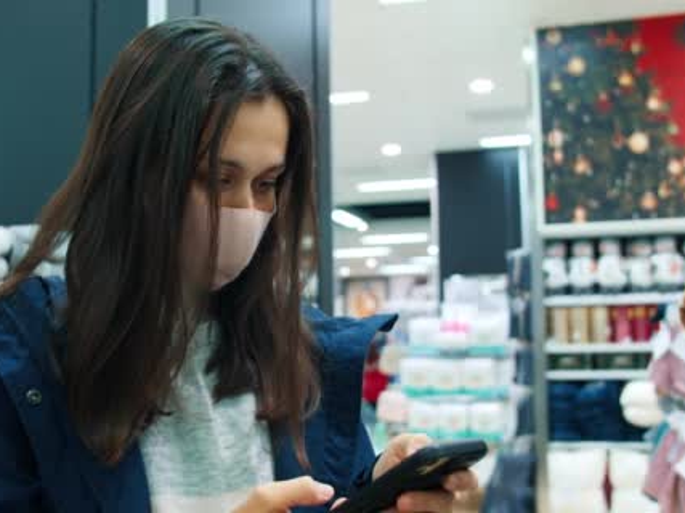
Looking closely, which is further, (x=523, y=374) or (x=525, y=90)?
(x=525, y=90)

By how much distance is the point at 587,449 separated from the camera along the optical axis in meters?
4.56

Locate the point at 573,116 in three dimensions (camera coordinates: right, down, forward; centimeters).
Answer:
(138, -84, 525)

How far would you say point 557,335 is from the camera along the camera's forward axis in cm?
475

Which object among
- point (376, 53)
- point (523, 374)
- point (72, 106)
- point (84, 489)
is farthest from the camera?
point (376, 53)

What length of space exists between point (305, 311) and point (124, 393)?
0.34 metres

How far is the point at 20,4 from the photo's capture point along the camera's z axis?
6.34 feet

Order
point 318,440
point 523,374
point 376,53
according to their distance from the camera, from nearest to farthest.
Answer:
point 318,440 < point 523,374 < point 376,53

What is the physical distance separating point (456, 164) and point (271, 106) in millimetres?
9640

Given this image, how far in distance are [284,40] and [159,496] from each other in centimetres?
167

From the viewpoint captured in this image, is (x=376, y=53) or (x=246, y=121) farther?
(x=376, y=53)

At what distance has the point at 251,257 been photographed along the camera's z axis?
3.58 feet

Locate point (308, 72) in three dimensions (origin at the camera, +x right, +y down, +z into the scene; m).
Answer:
(-0.10, -0.53, 2.50)

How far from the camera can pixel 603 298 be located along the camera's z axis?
4655 millimetres

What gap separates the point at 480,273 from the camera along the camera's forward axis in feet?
34.3

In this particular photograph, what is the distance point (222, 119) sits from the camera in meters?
0.98

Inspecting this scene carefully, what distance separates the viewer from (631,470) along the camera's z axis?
4.28 meters

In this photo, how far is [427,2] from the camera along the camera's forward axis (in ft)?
18.4

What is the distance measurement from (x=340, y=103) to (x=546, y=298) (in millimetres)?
3921

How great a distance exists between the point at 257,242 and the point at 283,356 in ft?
0.50

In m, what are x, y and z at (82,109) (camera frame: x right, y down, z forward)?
(-0.58, -0.33, 1.89)

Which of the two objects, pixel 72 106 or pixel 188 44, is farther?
pixel 72 106

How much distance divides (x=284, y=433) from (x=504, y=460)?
4600mm
